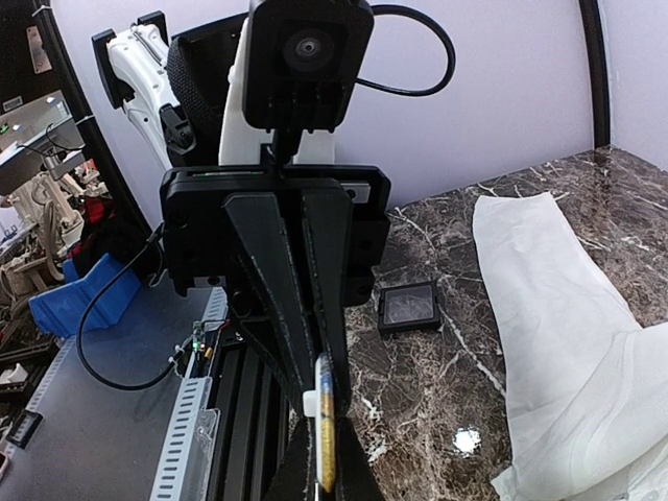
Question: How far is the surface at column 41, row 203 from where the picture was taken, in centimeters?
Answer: Maybe 207.0 centimeters.

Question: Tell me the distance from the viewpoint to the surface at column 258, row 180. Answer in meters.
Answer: It's about 0.136 meters away.

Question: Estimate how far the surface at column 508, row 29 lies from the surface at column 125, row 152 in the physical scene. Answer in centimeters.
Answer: Close to 75.2 centimeters.

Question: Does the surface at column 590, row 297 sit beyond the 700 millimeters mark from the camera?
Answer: No

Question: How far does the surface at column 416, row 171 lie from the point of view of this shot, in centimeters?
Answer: The surface at column 416, row 171 sits about 62.0 centimeters away.

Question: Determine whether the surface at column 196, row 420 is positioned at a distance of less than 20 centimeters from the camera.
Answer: No

